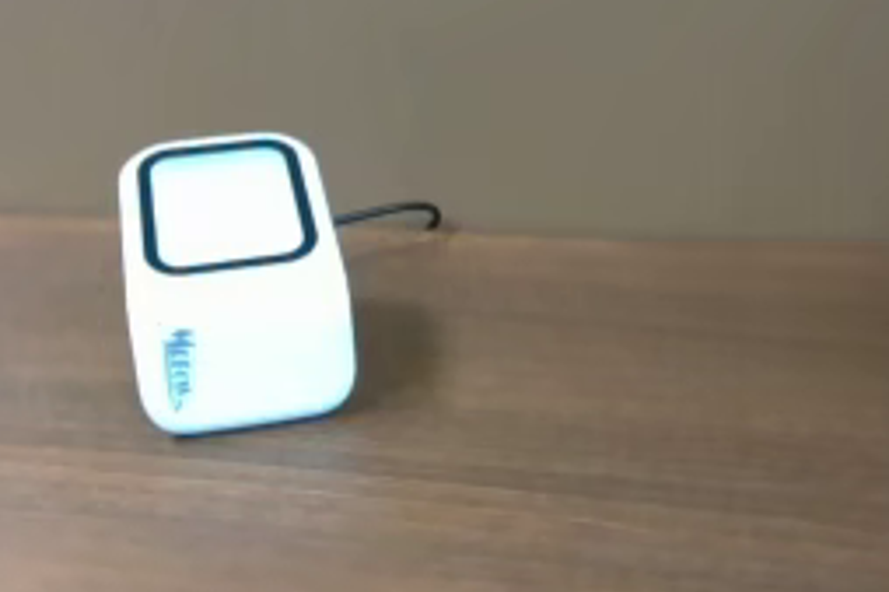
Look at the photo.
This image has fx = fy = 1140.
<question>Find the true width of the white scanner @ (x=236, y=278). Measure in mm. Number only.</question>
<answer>89</answer>
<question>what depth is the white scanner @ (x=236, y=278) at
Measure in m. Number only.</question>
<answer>0.468</answer>
